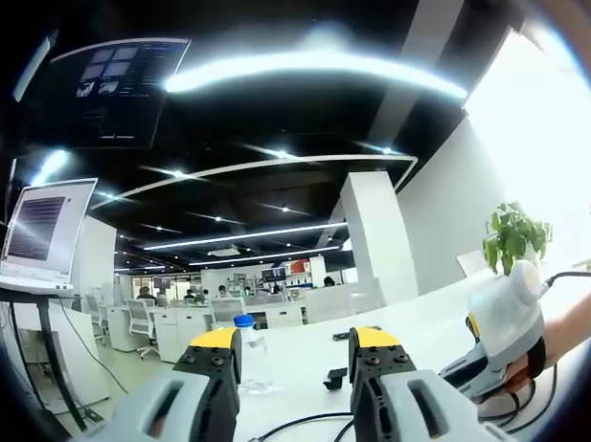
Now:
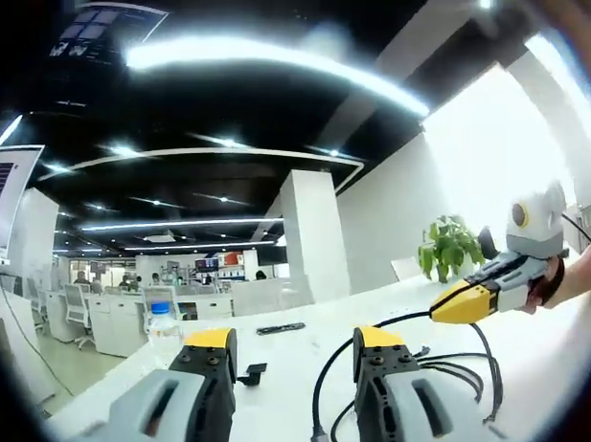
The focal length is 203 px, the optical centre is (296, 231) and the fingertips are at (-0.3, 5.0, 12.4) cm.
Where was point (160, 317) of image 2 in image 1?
[245, 329]
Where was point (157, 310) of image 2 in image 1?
[241, 323]
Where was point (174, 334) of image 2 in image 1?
[259, 345]
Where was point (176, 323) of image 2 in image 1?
[260, 335]
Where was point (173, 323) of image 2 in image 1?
[257, 335]
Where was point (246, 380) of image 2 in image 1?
[329, 384]
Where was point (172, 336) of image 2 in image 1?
[257, 346]
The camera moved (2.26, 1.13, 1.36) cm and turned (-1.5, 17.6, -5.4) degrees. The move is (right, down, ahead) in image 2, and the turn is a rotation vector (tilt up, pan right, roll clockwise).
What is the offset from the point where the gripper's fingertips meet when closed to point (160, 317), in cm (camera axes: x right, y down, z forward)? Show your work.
Match in image 1: (245, 329)
Lens distortion: too large to triangulate
Depth by eye ≈ 24.1 cm
Right of the camera ≈ -21.1 cm
Down from the camera ≈ 13.3 cm
From the fingertips = (right, down, depth) − fingertips = (-21.1, 13.3, 24.1) − (-0.3, 5.0, 12.4) = (-20.8, 8.3, 11.7) cm
Would the fingertips close on that exact spot? no
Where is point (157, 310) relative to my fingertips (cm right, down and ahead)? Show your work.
Match in image 1: (241, 323)
Lens distortion: too large to triangulate
Depth by eye ≈ 24.3 cm
Right of the camera ≈ -21.7 cm
Down from the camera ≈ 12.4 cm
From the fingertips = (right, down, depth) − fingertips = (-21.7, 12.4, 24.3) − (-0.3, 5.0, 12.4) = (-21.4, 7.4, 11.9) cm
Would the fingertips close on that exact spot? no
